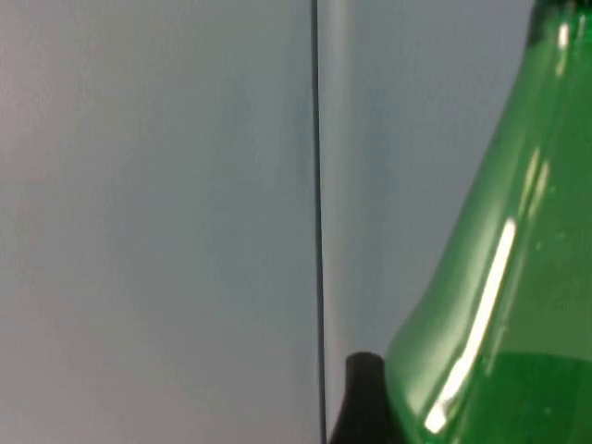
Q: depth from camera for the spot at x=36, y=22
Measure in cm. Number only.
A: 31.6
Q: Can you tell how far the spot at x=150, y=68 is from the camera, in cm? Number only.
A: 29.2
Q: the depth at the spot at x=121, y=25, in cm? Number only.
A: 29.7
